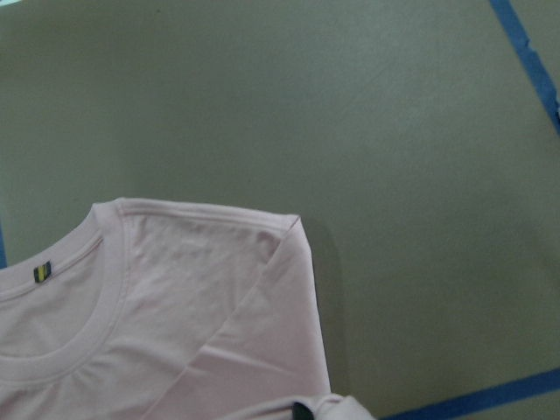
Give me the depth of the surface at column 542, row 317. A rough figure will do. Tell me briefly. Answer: 22 centimeters from the camera.
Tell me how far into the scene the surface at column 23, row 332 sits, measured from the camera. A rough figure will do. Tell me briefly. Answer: Depth: 30 centimeters.
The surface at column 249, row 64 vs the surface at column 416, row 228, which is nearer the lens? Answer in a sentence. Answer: It's the surface at column 416, row 228.
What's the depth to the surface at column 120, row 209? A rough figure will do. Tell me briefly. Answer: 30 centimeters, roughly.
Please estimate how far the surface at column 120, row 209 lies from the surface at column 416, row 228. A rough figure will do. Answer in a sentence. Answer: That's roughly 21 centimeters.
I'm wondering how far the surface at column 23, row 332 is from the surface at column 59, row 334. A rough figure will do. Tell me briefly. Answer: Straight line: 3 centimeters.
